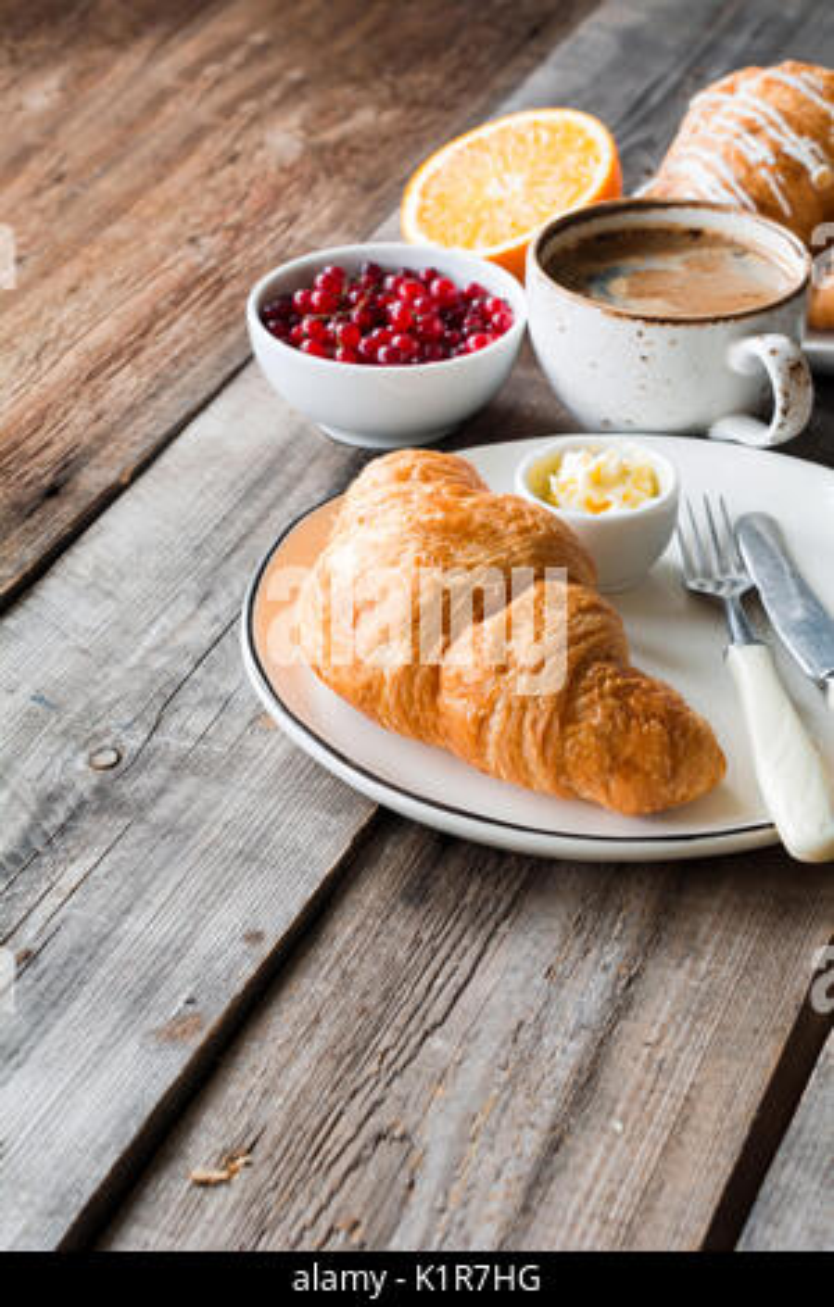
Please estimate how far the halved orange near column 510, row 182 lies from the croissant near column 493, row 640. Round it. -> 34 centimetres.
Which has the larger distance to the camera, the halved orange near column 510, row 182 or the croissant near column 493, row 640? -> The halved orange.
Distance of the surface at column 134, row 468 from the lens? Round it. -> 92 centimetres.
